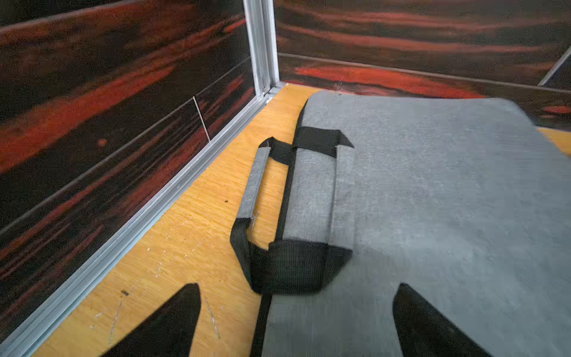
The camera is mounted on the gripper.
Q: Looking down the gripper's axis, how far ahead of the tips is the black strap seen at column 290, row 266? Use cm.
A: I'd say 3.9 centimeters.
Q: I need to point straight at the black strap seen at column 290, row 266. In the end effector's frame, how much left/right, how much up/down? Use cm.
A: You'd move 0.1 centimeters right and 2.9 centimeters down.
